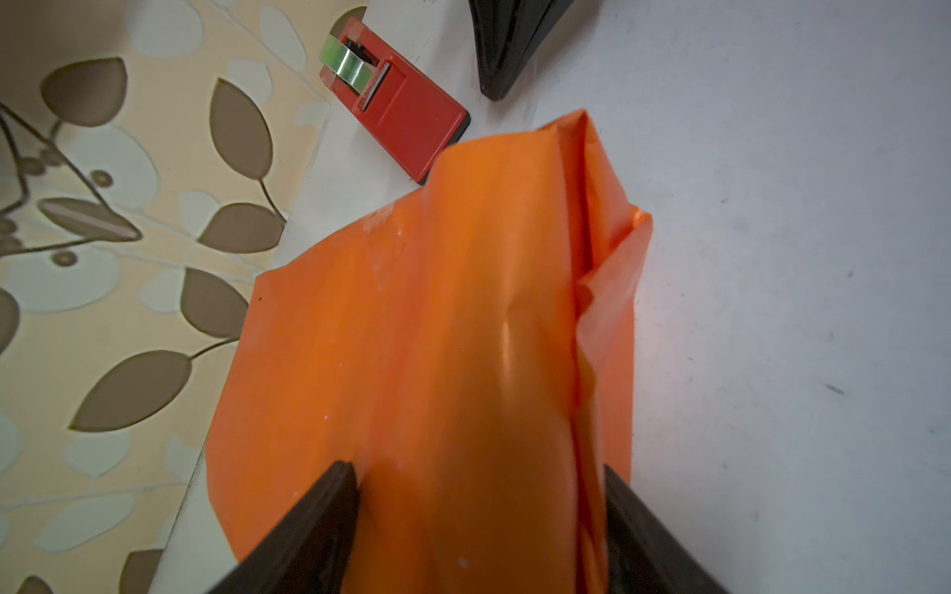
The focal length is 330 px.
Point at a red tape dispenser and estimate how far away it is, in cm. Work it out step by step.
Pixel: (404, 110)
Edges: (363, 125), (413, 65)
Size in the image = √((413 - 363)² + (125 - 65)²) = 78 px
Real size ≈ 4.9 cm
Distance from the camera = focal length × real size / size in the image = 330 × 4.9 / 78 = 20.7 cm
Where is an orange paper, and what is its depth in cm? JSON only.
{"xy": [434, 357], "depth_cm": 8.2}
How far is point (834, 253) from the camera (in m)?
0.103
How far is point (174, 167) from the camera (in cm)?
40.9
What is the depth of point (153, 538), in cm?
43.8
